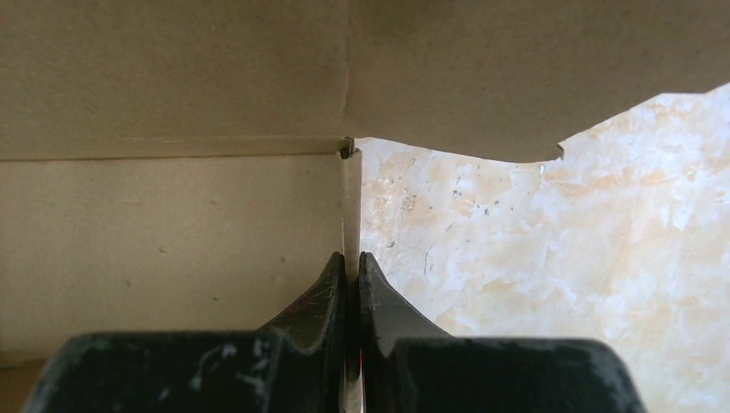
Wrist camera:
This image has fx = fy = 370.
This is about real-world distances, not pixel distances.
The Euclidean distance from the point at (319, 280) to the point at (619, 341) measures 0.219 meters.
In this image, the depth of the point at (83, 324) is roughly 0.161 meters.
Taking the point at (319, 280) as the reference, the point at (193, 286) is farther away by 0.052 meters.
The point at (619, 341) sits 0.231 meters from the camera.
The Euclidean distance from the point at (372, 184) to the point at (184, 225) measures 0.087 meters.
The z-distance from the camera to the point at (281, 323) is 0.079 meters.
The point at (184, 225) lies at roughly 0.161 meters from the camera.
